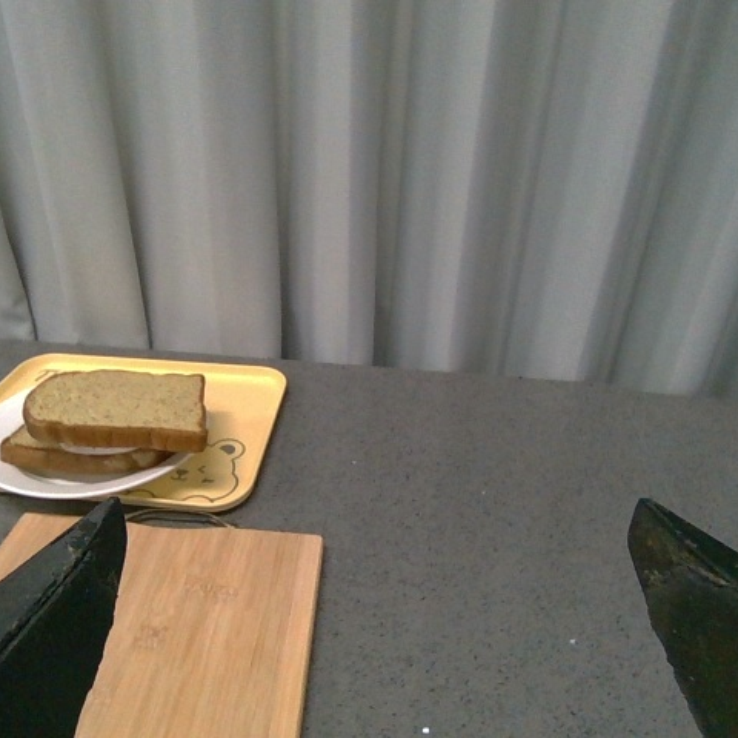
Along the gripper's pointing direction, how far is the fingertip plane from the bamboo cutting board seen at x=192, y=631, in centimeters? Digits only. 18
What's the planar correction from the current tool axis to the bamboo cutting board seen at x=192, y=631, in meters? left by 0.08, then down by 0.26
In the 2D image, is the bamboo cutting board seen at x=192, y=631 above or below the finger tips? below
